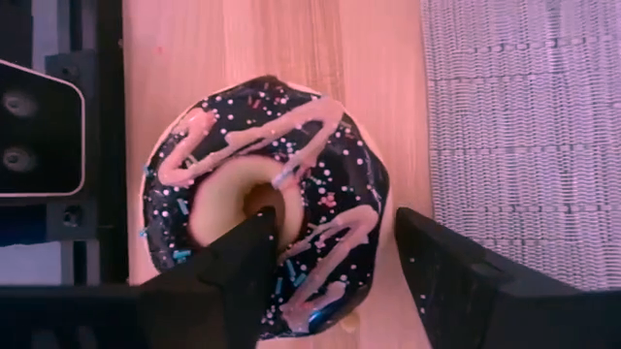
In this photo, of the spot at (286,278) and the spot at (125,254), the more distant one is the spot at (125,254).
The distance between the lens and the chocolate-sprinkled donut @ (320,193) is ninety-four millimetres.
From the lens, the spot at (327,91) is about one hundred seventeen millimetres away.
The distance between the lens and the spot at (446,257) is seventy-three millimetres.
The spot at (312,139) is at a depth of ninety-five millimetres.
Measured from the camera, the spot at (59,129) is one hundred ten millimetres away.
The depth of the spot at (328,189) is ninety-four millimetres.
